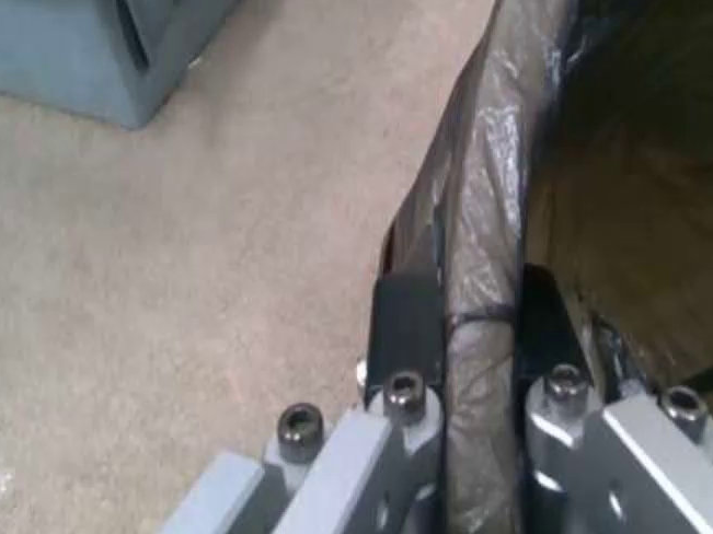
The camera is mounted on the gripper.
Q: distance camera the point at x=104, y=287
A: 63 cm
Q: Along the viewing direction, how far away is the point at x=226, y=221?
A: 67 cm
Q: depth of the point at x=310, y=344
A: 58 cm
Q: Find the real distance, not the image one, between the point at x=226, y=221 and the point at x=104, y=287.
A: 14 cm
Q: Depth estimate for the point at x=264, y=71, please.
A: 80 cm
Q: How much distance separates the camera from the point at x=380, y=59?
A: 78 cm
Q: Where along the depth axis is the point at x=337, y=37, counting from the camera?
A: 82 cm
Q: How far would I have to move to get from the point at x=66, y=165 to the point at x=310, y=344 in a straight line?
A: 39 cm
